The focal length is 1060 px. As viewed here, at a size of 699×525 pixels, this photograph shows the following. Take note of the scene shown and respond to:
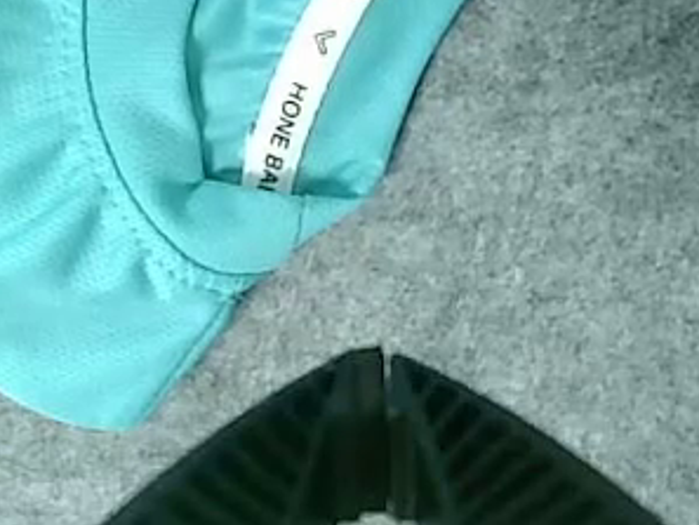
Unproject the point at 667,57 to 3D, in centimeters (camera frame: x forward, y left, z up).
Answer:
(19.9, -6.1, 4.0)

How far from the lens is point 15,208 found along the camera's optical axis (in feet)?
0.65

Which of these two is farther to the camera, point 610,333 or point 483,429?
point 610,333

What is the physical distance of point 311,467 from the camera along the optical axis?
113mm

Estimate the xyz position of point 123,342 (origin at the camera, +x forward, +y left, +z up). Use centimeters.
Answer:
(21.0, 4.3, -1.5)

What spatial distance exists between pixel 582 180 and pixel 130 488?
0.398ft

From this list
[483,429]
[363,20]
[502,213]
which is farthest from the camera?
[502,213]

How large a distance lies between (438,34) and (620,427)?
0.294ft

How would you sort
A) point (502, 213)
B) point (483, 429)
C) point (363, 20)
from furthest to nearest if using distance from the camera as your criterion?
point (502, 213) > point (363, 20) > point (483, 429)

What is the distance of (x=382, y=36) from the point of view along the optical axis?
0.19 metres

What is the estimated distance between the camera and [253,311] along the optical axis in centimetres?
22.7

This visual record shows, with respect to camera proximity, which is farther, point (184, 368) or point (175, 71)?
point (184, 368)

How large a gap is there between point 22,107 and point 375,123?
64 millimetres

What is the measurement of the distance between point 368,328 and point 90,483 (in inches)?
2.88

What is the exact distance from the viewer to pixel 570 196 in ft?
0.69

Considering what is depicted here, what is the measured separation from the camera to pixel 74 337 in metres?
0.21

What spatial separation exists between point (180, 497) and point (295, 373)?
0.401 feet

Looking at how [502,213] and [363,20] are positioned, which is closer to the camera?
[363,20]

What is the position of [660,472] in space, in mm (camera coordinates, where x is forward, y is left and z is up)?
(220, -65, -44)

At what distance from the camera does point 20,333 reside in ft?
0.68

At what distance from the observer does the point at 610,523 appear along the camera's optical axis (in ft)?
0.33

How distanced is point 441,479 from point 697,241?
116 millimetres

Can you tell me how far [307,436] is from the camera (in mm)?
118
